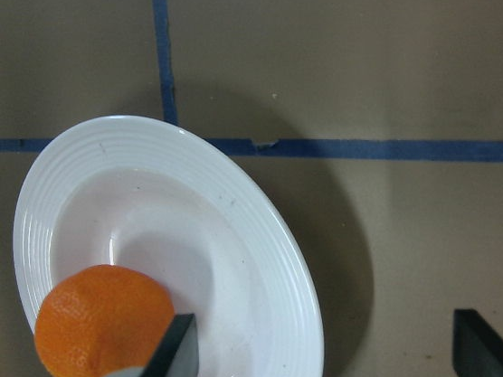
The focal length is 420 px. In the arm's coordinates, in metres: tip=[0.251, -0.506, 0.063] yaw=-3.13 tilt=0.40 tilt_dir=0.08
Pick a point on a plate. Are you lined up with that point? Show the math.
Plate: at (131, 192)
Going straight down, the gripper lands at: (363, 260)
Error right in the picture ≈ -0.140 m
Error up in the picture ≈ 0.033 m
Picture right, in the arm's axes = (cos(yaw), sin(yaw)) = (cos(-3.13), sin(-3.13)) = (-1.000, -0.012)
Picture up, in the arm's axes = (-sin(yaw), cos(yaw)) = (0.012, -1.000)
Move = error right * picture right + error up * picture up = -0.140 * (-1.000, -0.012) + 0.033 * (0.012, -1.000) = (0.140, -0.031) m
New position = tip + move = (0.251, -0.506) + (0.140, -0.031) = (0.391, -0.537) m
Length of the move = sqrt(0.140^2 + (-0.031)^2) = 0.143 m
Lined up (within 0.02 m)? 0.143 >= 0.02, so no
